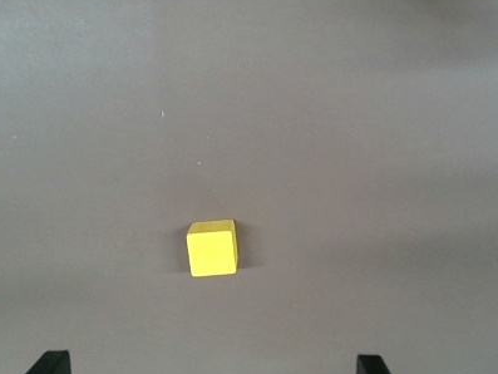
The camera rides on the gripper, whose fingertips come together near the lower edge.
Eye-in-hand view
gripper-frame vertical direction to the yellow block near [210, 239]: down
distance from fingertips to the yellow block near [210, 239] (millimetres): 358
